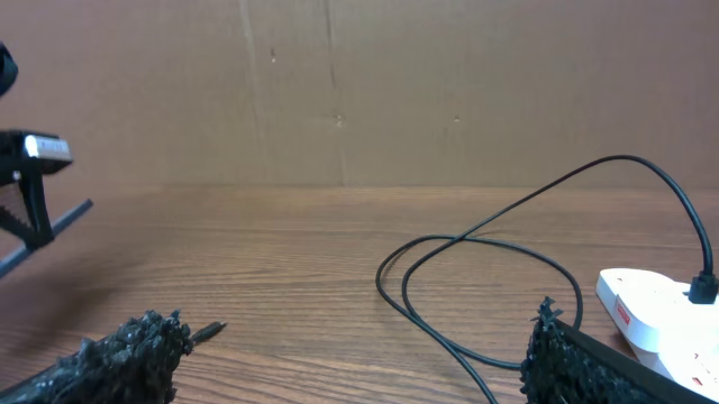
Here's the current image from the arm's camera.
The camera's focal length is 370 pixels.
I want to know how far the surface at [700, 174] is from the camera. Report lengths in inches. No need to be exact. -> 21
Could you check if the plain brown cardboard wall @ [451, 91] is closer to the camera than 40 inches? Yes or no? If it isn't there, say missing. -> yes
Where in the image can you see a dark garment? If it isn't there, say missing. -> missing
